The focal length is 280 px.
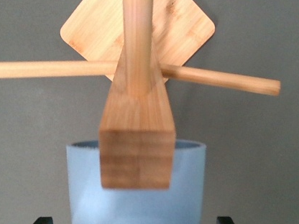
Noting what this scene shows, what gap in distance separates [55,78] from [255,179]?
0.40 metres

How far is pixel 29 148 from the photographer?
0.48 m

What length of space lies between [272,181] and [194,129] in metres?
0.20

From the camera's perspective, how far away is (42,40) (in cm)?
41.0

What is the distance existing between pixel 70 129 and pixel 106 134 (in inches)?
15.64

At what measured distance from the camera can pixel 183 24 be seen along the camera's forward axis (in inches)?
15.64

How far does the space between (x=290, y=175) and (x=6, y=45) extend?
1.755 ft

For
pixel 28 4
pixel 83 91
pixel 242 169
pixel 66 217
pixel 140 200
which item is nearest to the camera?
pixel 140 200

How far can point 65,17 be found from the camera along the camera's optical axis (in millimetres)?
398

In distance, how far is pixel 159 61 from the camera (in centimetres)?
41.8

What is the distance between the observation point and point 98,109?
0.46 m

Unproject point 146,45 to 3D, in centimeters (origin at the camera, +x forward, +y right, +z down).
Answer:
(9.2, -0.1, -2.1)

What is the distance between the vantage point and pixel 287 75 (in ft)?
1.44

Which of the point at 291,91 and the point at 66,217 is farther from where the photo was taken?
the point at 66,217

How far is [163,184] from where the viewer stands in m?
0.10

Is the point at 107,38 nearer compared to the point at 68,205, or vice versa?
the point at 107,38

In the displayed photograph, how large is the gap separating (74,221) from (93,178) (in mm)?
36

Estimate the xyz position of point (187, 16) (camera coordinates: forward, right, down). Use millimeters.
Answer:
(393, 52, -132)

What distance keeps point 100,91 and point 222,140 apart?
0.22m

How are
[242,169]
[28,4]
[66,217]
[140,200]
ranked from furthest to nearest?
[66,217]
[242,169]
[28,4]
[140,200]

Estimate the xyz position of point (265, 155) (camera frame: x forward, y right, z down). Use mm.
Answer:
(498, 209, 79)

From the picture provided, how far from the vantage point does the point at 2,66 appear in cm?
17.5
